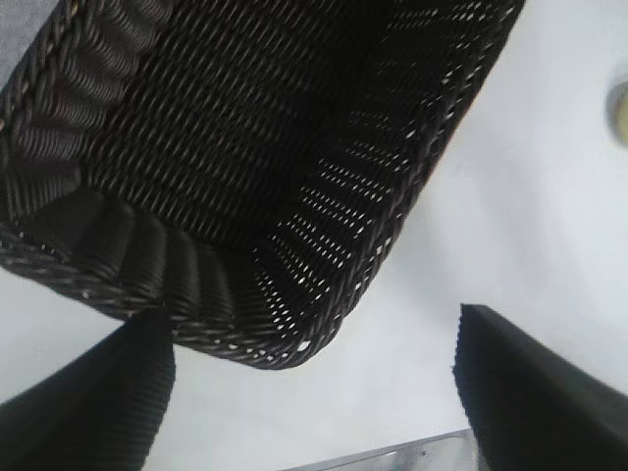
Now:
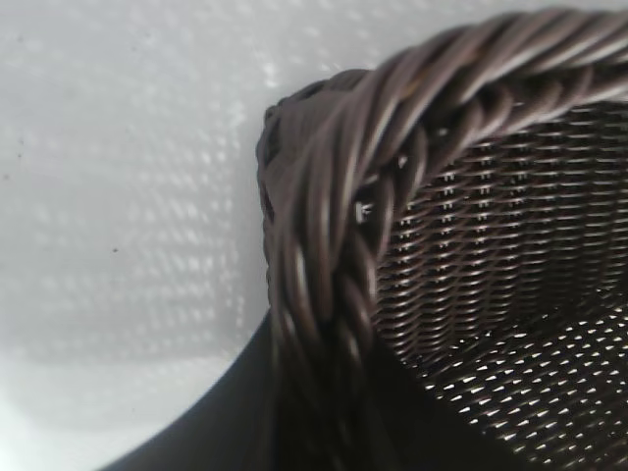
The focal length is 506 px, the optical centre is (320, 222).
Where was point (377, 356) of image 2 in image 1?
on the gripper
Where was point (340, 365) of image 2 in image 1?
moved
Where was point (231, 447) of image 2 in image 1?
on the gripper
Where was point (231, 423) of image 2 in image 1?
on the gripper
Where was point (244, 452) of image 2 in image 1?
on the gripper
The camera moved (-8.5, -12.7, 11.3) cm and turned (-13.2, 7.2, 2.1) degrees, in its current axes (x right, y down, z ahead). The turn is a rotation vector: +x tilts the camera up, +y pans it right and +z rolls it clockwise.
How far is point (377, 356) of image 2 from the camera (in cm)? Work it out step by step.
Match in image 1: it moves with the camera, so can't triangulate
Depth by eye ~ 9.1 cm
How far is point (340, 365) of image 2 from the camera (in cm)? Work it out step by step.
Match in image 1: it moved, so can't triangulate
Depth by eye ~ 8.0 cm
